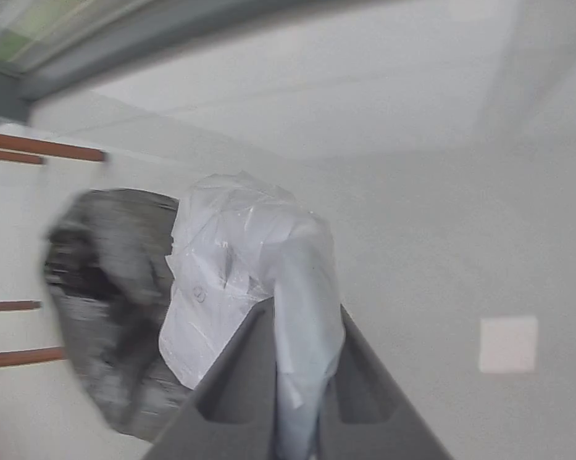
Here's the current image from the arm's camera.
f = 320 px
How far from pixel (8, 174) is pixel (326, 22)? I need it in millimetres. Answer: ~1228 millimetres.
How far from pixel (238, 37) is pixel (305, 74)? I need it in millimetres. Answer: ~159 millimetres.
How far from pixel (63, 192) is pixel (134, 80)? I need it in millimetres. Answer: ~370 millimetres.
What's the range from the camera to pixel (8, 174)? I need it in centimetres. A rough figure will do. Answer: ~95 centimetres.
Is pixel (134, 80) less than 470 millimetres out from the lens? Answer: No.
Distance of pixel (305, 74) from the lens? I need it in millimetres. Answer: ~431 millimetres.
